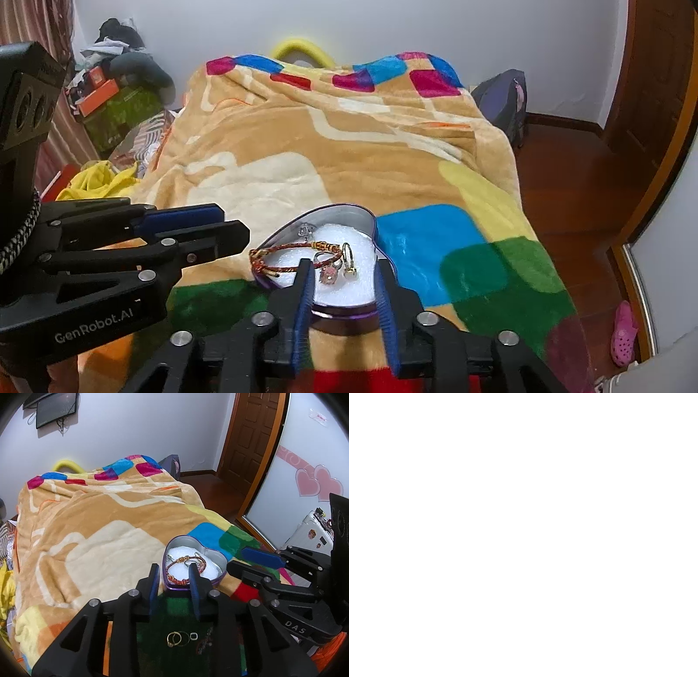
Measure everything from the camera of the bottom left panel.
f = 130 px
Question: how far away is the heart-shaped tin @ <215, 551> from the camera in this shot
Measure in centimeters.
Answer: 20.8 cm

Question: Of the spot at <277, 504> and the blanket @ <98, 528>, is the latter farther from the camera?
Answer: No

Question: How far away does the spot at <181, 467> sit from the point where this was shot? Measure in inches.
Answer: 65.1 in

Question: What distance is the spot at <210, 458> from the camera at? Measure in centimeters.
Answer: 180.1 cm

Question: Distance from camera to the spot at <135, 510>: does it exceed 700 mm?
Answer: No

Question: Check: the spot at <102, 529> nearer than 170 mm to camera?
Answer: No

